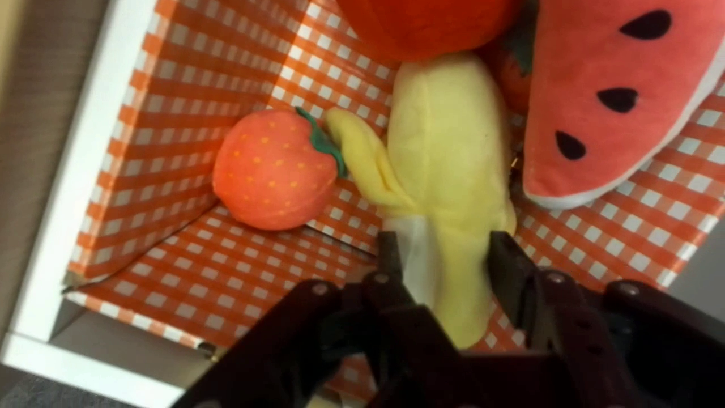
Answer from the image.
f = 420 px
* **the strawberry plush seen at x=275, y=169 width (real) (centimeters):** 5.4
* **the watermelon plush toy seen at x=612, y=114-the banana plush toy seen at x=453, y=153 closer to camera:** watermelon plush toy
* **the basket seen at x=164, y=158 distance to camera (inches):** 5.4
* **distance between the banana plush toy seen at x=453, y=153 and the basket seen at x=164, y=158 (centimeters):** 10.6
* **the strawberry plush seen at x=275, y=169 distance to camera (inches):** 6.7
